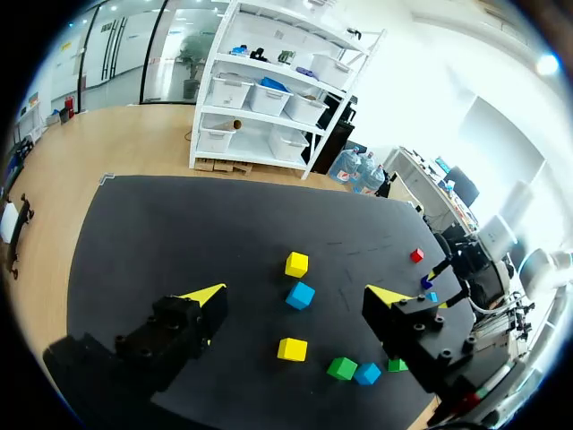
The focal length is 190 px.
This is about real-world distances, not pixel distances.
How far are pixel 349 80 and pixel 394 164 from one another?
1.850 m

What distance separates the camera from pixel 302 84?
1.481m

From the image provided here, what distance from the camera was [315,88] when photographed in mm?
1559

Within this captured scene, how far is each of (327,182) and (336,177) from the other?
6.17 inches

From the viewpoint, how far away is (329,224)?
1.475ft

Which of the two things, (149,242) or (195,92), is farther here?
(195,92)

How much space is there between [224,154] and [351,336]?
1.498m

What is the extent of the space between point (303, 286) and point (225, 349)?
0.152 meters

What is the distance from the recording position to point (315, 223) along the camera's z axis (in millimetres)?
430

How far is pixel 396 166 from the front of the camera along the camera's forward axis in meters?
2.628

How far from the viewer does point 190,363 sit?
0.159 meters

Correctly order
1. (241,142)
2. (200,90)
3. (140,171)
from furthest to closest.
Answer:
1. (241,142)
2. (140,171)
3. (200,90)

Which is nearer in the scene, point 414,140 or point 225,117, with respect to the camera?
point 225,117

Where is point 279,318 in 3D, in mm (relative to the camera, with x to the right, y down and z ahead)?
(-23, 150, 256)

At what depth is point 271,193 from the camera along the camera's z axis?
1.428ft

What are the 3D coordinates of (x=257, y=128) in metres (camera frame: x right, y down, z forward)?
(-0.381, -0.915, 1.730)

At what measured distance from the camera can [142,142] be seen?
1280 mm

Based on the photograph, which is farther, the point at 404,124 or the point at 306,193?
the point at 404,124

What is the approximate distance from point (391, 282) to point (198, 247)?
430 millimetres

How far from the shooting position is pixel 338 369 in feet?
0.660

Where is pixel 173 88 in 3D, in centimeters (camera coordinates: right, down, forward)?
(-179.4, -192.5, 183.3)

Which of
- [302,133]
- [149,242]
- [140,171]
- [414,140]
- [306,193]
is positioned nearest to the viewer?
[149,242]

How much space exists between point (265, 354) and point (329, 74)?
1574mm
